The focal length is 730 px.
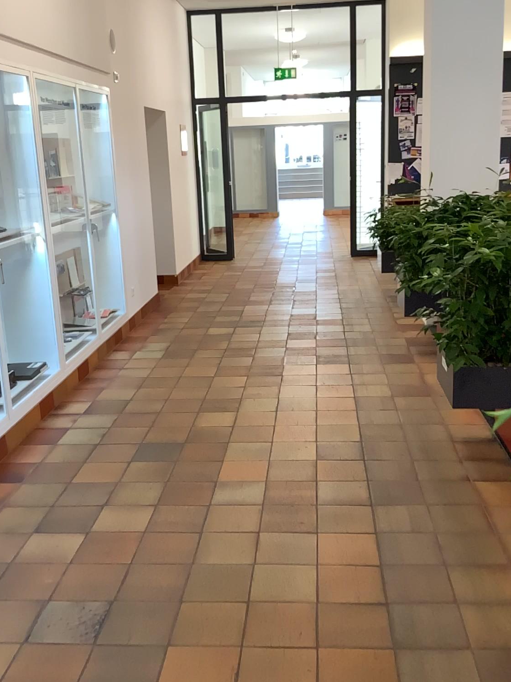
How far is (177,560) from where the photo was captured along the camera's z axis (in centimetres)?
300

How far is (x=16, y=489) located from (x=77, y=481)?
0.30 metres

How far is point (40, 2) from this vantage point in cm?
463

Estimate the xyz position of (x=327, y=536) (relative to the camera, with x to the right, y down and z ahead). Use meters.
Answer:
(0.31, 0.83, 3.14)

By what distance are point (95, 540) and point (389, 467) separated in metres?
1.49

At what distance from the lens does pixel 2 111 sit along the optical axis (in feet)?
15.4

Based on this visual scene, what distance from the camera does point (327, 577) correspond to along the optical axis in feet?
9.34

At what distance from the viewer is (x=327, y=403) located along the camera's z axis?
467cm

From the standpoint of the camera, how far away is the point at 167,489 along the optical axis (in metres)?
3.63

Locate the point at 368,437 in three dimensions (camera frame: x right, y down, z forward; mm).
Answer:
(637, 539, 4117)

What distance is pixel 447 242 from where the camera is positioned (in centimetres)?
368

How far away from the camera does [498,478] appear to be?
11.7 ft

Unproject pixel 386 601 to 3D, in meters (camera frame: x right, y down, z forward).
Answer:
(0.47, 0.94, 2.68)

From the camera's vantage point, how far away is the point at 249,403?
4759 mm

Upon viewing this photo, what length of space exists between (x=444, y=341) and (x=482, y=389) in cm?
30
